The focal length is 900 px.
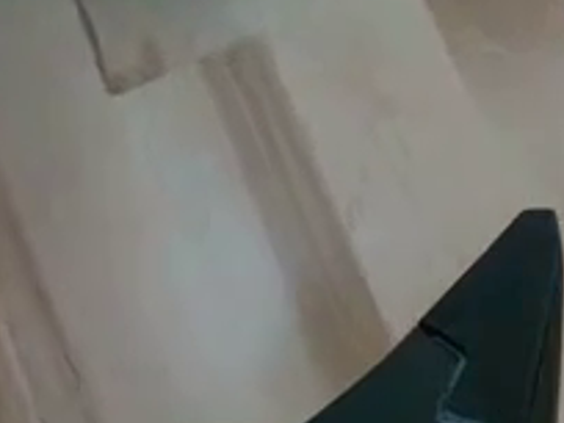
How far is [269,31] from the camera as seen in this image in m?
0.252

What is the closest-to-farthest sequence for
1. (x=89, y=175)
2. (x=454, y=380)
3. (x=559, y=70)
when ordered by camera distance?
(x=454, y=380) < (x=559, y=70) < (x=89, y=175)

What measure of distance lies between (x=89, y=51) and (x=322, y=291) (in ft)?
0.297

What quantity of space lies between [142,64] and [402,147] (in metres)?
0.074

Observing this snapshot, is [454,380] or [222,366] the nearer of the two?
[454,380]

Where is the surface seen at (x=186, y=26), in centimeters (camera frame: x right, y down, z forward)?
(-2.5, -5.1, 25.6)

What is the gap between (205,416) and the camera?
0.247m

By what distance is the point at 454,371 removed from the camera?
0.226 feet

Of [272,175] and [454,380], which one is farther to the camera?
[272,175]

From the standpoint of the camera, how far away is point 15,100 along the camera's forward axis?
0.863 ft

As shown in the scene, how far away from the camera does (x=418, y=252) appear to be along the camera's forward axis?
0.786ft

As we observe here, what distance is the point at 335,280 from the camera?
24.3 cm

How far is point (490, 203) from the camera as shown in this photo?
0.237m

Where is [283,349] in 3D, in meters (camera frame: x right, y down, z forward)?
(0.002, 0.035, 0.245)

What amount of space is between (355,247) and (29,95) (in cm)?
9.6

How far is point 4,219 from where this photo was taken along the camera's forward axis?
261 millimetres

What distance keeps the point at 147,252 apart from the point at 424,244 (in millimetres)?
72

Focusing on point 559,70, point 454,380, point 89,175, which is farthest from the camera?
point 89,175

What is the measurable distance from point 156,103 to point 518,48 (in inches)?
3.87

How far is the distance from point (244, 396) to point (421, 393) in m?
0.183

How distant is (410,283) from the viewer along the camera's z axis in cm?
24.0

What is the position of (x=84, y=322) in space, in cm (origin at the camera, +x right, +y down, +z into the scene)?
(-4.8, 2.7, 25.5)

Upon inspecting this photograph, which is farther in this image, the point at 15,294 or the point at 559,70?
the point at 15,294
